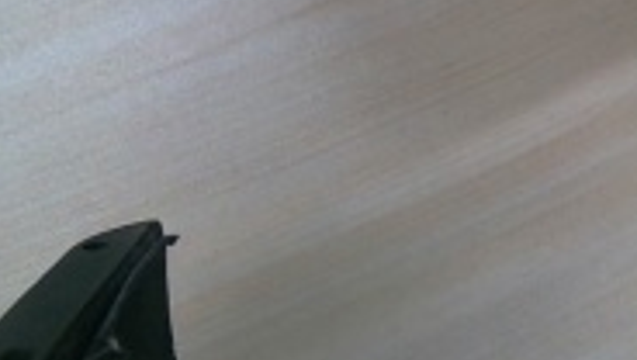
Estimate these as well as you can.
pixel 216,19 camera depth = 15.5 centimetres.
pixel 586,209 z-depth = 17.1 centimetres.
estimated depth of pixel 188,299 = 15.4 centimetres.
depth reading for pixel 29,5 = 14.8 centimetres.
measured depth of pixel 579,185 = 17.1 centimetres.
